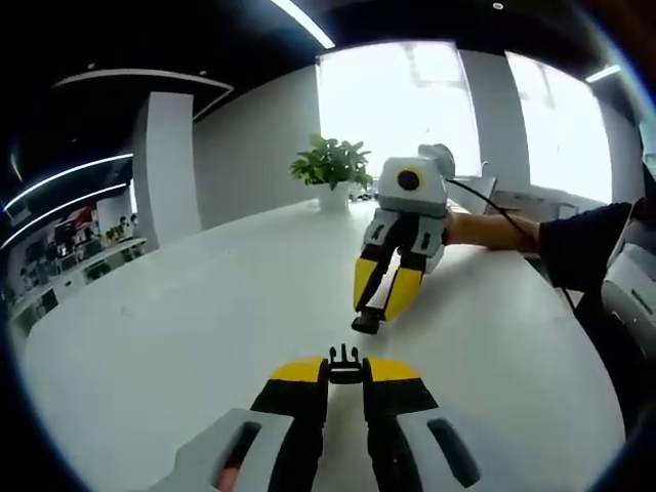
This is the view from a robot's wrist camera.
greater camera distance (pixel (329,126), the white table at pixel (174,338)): Pixel (329,126).
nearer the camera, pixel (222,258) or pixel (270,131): Pixel (222,258).
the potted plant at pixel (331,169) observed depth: 0.85 metres.
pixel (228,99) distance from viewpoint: 2.22 metres.
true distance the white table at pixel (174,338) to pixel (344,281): 0.22 metres.
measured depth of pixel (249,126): 2.28 metres.
